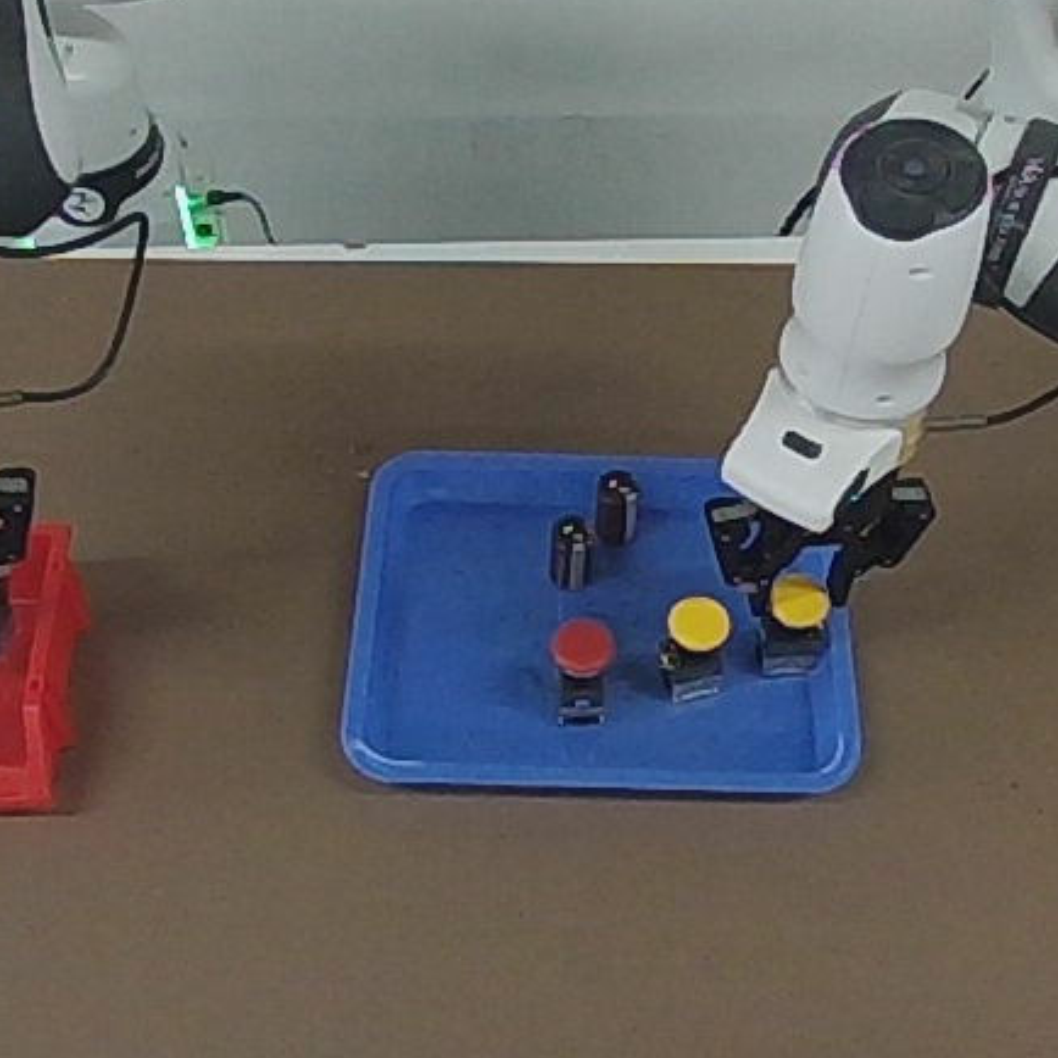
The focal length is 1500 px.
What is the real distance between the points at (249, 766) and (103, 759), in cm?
9.5
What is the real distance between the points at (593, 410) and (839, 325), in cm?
42.8
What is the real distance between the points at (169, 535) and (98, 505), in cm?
6.1
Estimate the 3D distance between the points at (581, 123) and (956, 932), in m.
1.294
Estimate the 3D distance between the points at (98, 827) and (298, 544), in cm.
24.4
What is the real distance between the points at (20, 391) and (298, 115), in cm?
84.5
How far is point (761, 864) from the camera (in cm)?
93.7
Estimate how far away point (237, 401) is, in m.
1.145
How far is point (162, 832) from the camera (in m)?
0.941
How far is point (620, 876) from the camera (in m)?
0.929
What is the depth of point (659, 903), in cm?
92.0
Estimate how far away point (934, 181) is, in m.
0.687
